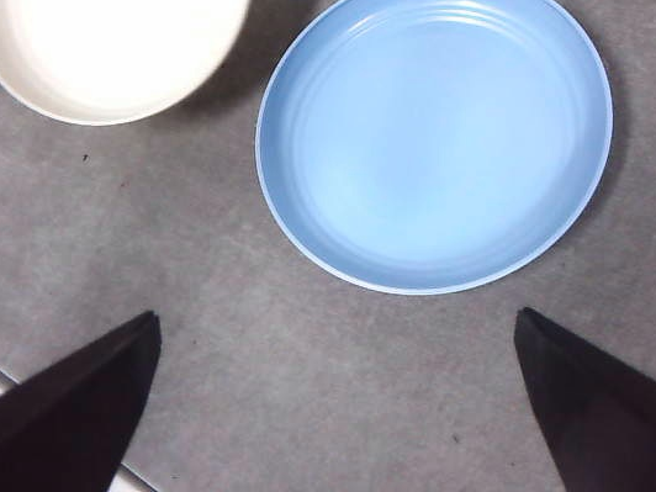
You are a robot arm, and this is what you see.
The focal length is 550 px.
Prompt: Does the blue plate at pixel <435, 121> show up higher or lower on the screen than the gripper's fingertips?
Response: Higher.

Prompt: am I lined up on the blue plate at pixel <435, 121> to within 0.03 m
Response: No.

